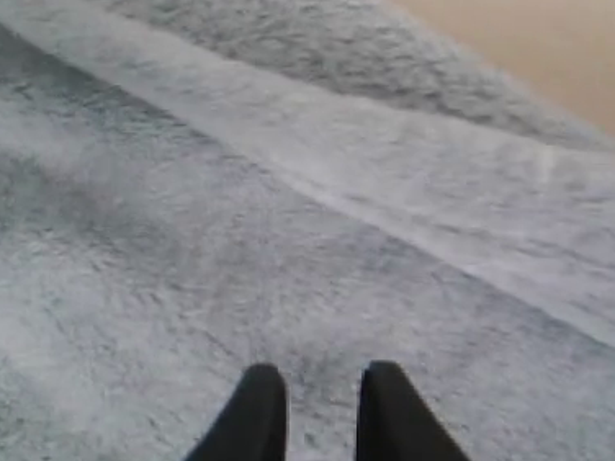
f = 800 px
How much distance lies between the point at 53,219 and the point at 350,211, point to point in mm?
Answer:
Estimated: 69 mm.
Compute the depth of the point at 53,219 in camera coordinates. Use mm.
Answer:
About 186 mm from the camera.
The point at 272,30 — depth in mm?
Answer:
Roughly 176 mm from the viewpoint.
What's the camera depth reading for the point at 87,214 in mm?
Answer:
Roughly 184 mm.
How far is the point at 87,214 from the point at 272,30 in mm?
Answer:
I'd say 59 mm.
What's the depth of the point at 260,174 in this frame in mm?
Answer:
177 mm, roughly.
